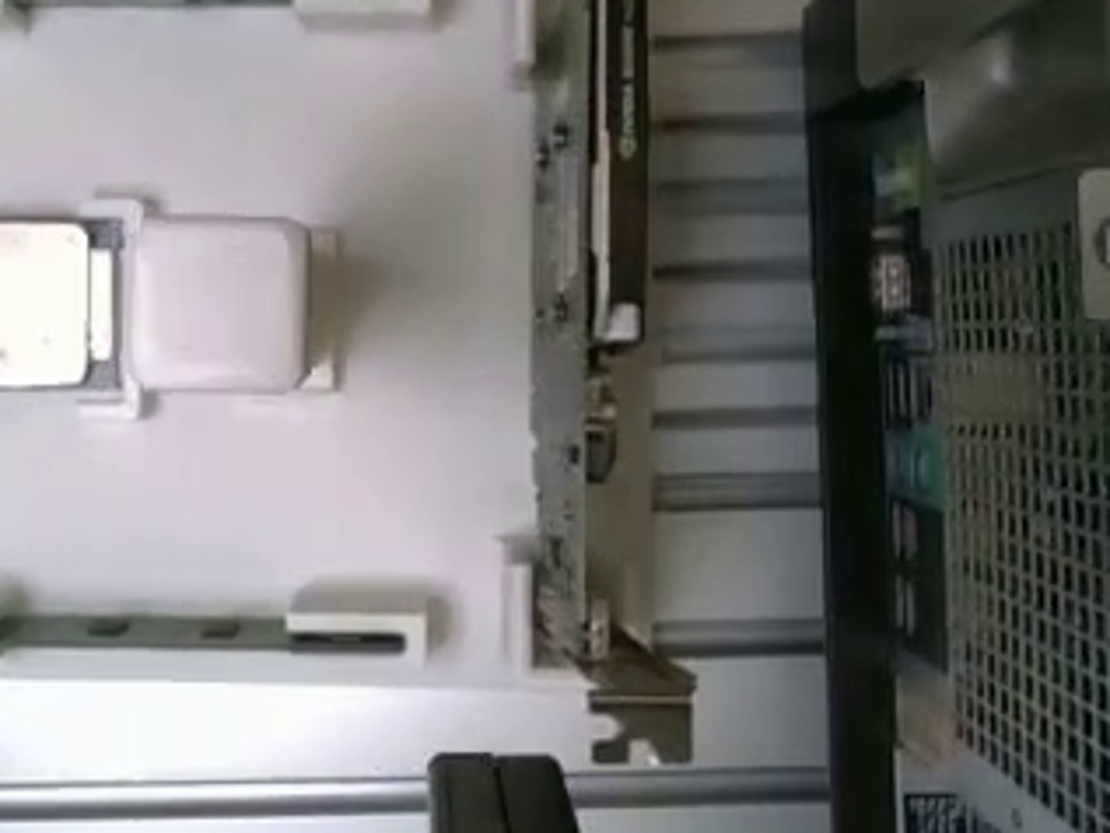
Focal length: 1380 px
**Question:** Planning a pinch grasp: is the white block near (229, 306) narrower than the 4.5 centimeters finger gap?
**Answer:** yes

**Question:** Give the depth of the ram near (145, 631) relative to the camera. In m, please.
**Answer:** 0.354 meters

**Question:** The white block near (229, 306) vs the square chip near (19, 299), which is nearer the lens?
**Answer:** the white block

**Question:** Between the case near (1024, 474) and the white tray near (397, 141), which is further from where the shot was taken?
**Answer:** the white tray

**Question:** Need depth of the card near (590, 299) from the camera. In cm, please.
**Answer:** 29.3 centimeters

